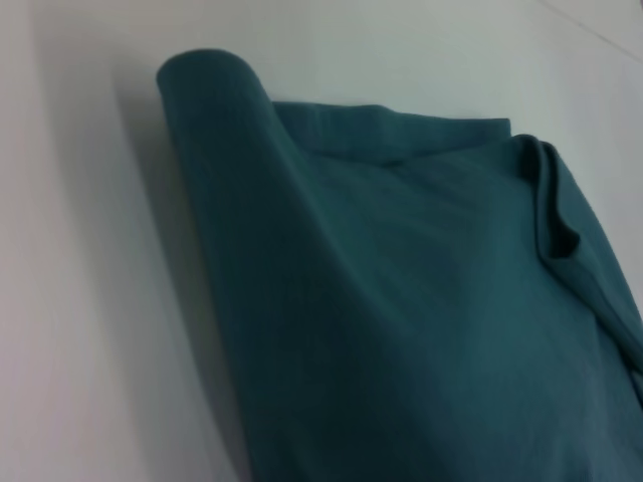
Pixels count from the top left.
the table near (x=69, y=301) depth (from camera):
6 in
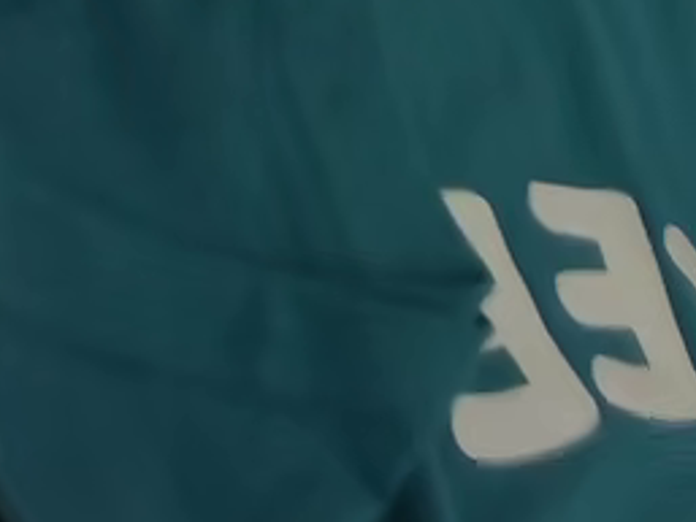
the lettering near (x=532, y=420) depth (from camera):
12 in
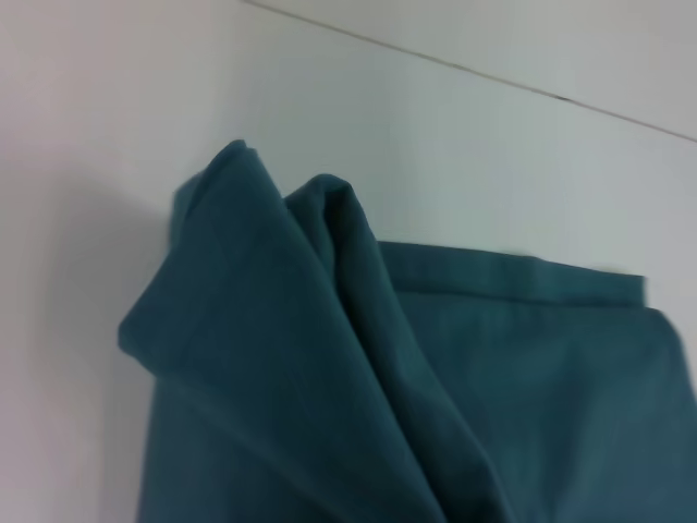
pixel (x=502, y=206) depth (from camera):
17 in
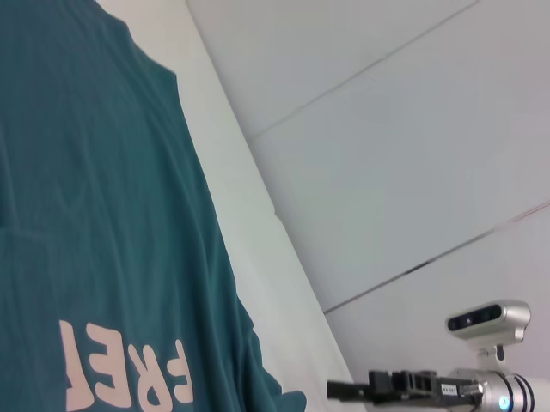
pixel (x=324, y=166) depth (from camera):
39 in
